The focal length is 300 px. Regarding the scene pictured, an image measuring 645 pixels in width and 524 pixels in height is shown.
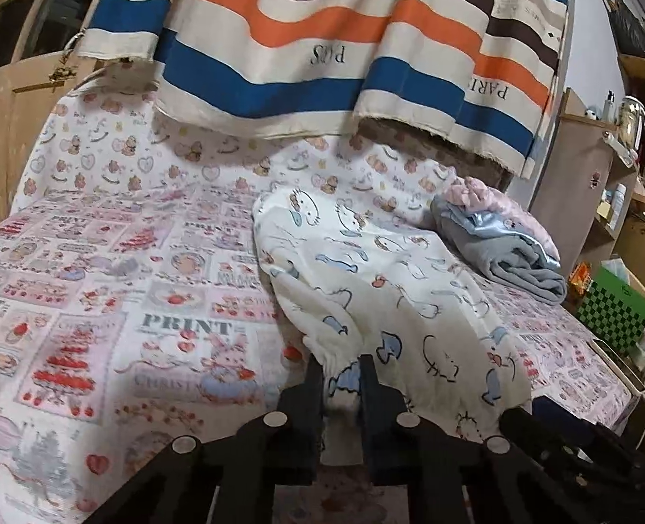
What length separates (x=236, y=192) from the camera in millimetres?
455

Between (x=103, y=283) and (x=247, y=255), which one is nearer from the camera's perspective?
(x=103, y=283)

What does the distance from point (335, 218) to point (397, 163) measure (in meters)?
0.265

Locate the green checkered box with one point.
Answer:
(616, 312)

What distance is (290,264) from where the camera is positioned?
0.739ft

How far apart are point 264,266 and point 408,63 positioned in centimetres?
41.7

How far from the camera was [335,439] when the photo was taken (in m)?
0.112

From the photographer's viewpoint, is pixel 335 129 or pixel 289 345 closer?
pixel 289 345

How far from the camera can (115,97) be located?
0.371 m

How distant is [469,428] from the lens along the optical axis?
0.127 metres

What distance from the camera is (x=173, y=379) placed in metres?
0.119

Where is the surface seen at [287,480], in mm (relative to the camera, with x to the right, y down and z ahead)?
(-10, 55, 60)

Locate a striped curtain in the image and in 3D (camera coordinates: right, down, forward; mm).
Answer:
(338, 44), at (22, -376, 412)

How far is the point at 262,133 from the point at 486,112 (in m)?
0.476

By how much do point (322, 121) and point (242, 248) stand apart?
1.065 feet

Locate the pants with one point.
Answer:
(377, 292)

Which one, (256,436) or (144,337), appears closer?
(256,436)

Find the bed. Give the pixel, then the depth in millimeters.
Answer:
[95, 301], 149 millimeters

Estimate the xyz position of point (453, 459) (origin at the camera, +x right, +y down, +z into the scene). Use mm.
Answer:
(32, 48, 56)

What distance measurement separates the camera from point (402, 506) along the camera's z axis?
0.304ft

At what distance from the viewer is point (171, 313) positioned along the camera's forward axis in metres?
0.158
